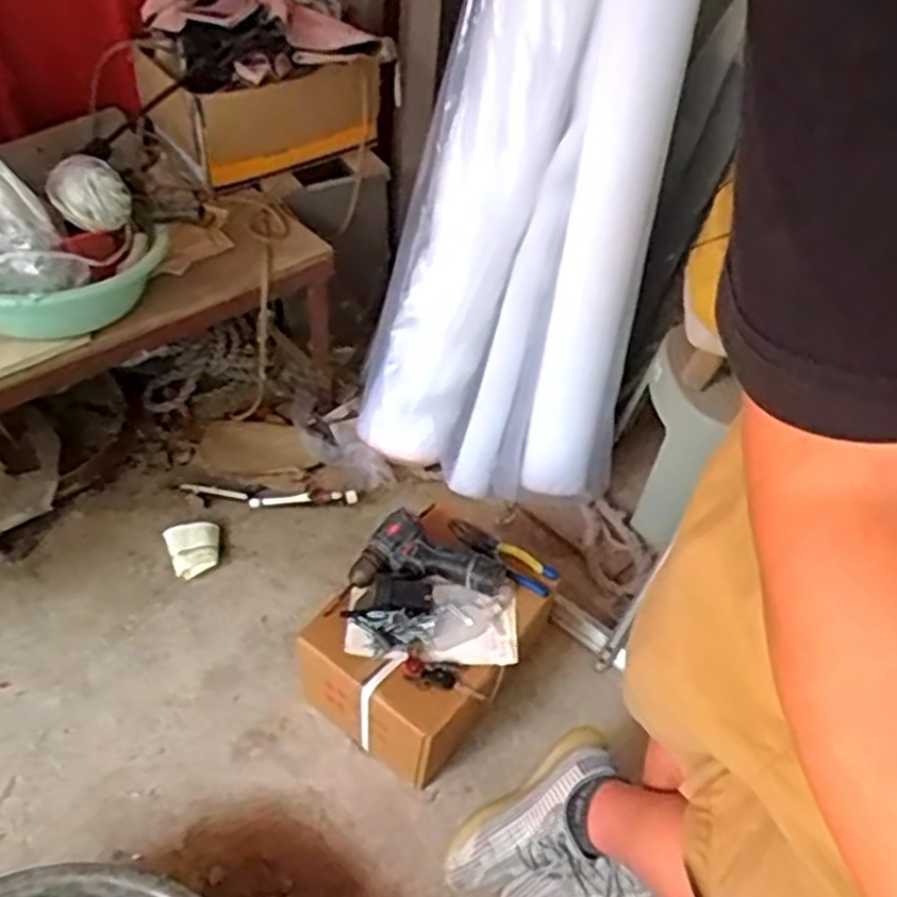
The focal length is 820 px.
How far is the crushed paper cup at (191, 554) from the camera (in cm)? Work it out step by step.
Edges: (191, 522), (191, 580)
Real span ≈ 10.1 cm
Span in pixels = 580 - 522 = 58 px
Depth = focal length · real span / span in pixels = 820 · 10.1 / 58 = 142.8 cm
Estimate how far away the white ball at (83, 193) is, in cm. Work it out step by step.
Edges: (45, 193), (131, 193)
Real span ≈ 12.6 cm
Span in pixels = 131 - 45 = 86 px
Depth = focal length · real span / span in pixels = 820 · 12.6 / 86 = 120.1 cm
